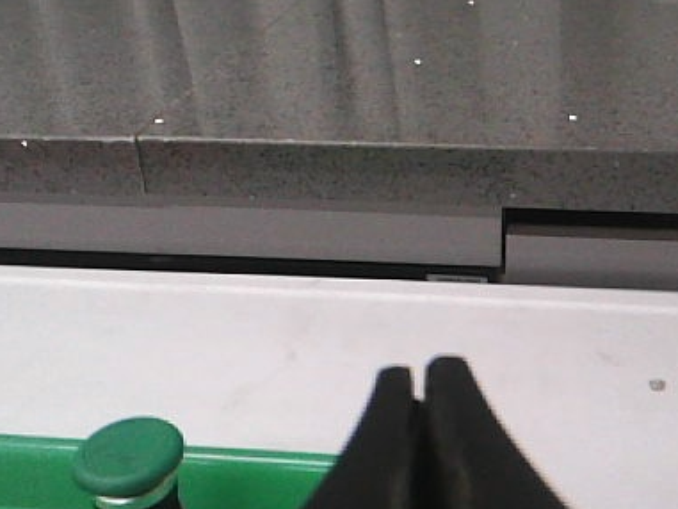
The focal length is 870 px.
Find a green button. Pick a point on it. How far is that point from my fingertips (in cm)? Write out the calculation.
Where the fingertips would meet: at (436, 429), depth ≈ 11.7 cm
Green button: at (129, 458), depth ≈ 30.9 cm
Forward = object depth - fingertip depth = 30.9 - 11.7 = 19.2 cm
Right of the fingertips ≈ -10.3 cm
Down from the fingertips ≈ 6.2 cm
Straight-line distance = sqrt(forward^2 + right^2 + down^2) = sqrt(19.2^2 + (-10.3)^2 + 6.2^2) = 22.7 cm
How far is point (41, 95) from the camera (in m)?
0.615
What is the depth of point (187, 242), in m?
0.582
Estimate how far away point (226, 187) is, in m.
0.542
